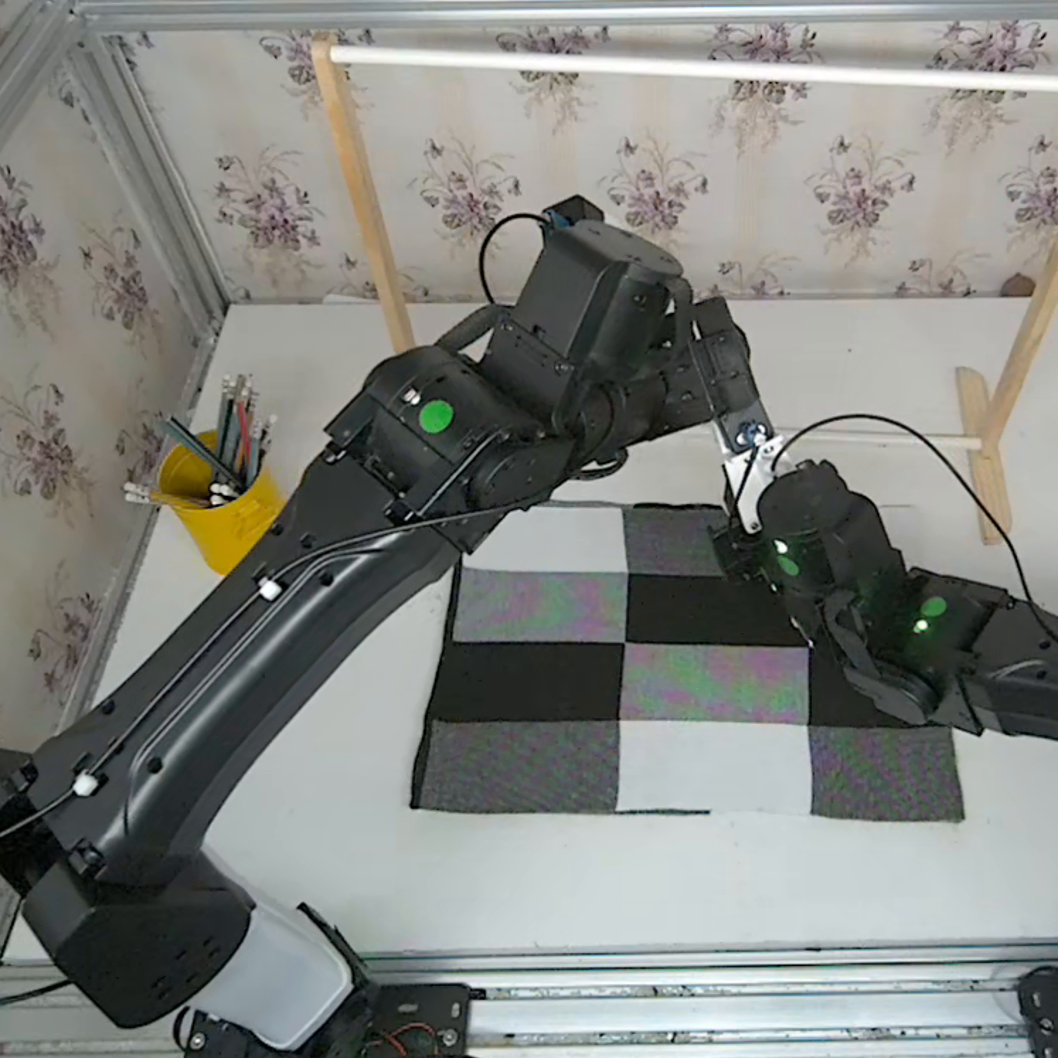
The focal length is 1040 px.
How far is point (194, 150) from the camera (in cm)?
111.6
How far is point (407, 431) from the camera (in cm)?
44.1
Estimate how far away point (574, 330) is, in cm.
46.4
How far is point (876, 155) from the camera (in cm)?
114.2
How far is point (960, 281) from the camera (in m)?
1.27
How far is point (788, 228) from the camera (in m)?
1.22
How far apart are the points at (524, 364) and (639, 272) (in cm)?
6.9
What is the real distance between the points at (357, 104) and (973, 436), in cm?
73.7
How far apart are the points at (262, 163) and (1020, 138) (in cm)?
82.7
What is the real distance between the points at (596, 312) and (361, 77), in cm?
71.4
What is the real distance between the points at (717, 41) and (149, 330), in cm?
69.4
